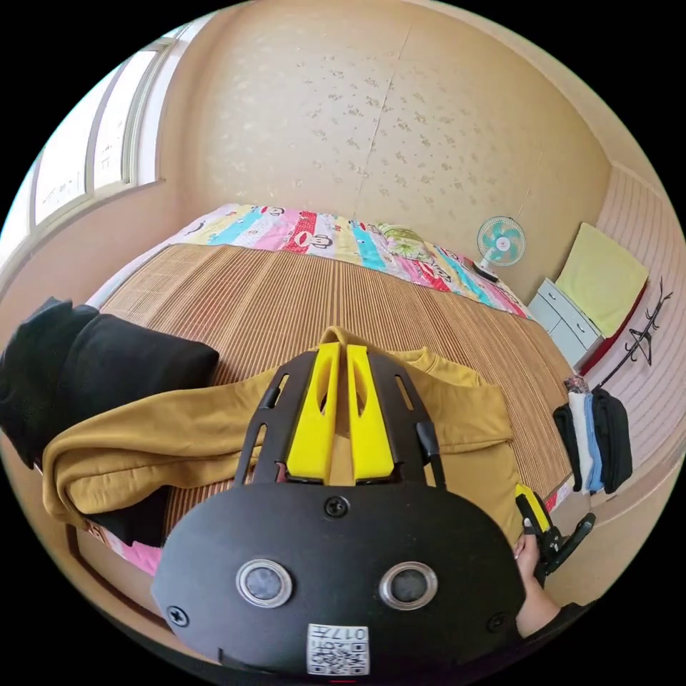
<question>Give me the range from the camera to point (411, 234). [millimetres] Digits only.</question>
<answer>1408</answer>
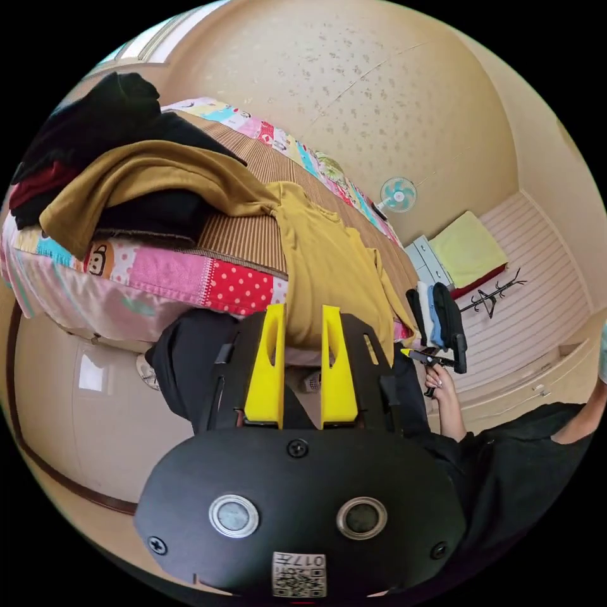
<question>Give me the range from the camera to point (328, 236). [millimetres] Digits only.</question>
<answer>650</answer>
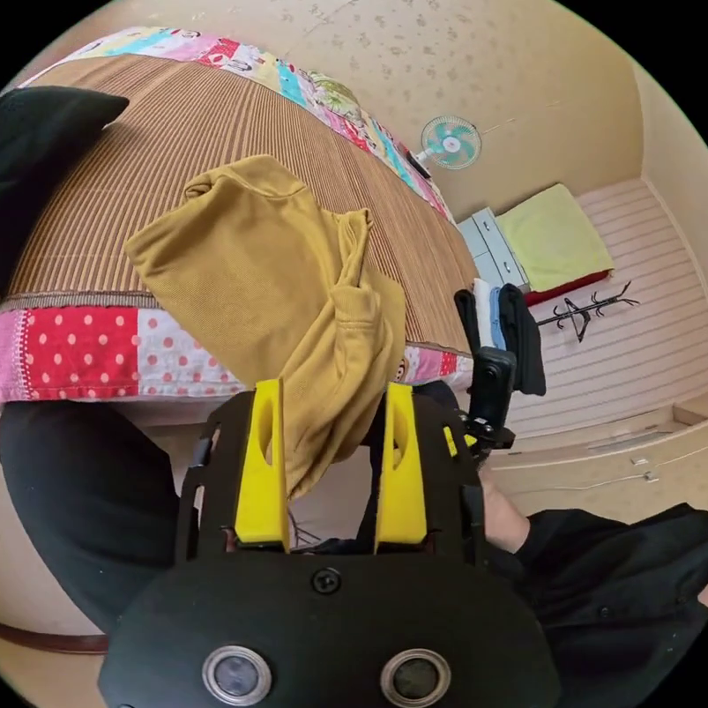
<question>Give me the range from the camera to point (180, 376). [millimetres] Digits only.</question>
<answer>245</answer>
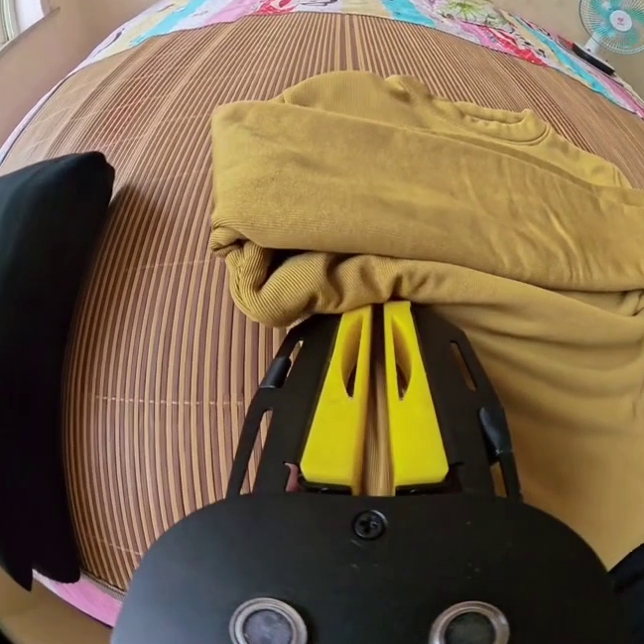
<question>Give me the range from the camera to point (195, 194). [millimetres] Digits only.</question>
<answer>253</answer>
